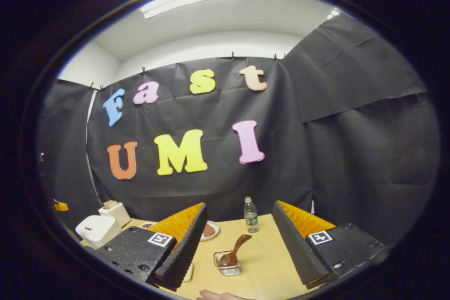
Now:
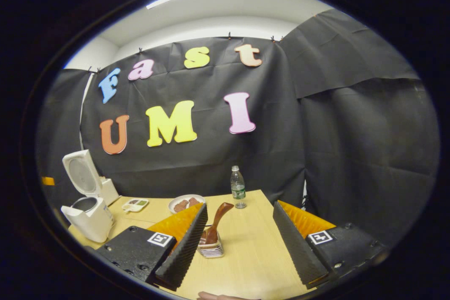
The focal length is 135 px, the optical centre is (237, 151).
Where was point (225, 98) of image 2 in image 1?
[233, 126]
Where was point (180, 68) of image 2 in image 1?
[186, 93]
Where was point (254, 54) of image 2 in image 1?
[259, 76]
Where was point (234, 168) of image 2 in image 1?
[247, 199]
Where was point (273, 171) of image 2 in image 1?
[282, 195]
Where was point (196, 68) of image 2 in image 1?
[202, 94]
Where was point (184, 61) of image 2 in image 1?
[190, 86]
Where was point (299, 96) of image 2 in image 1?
[304, 121]
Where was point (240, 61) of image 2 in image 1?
[246, 86]
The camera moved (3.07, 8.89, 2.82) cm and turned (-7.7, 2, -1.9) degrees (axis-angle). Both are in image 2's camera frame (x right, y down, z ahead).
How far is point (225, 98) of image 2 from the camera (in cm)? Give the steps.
Same point in image 1: (233, 126)
Lens distortion: too large to triangulate
Depth by eye ≈ 81.4 cm
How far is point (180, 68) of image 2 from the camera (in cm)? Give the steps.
Same point in image 1: (186, 93)
Lens distortion: too large to triangulate
Depth by eye ≈ 74.6 cm
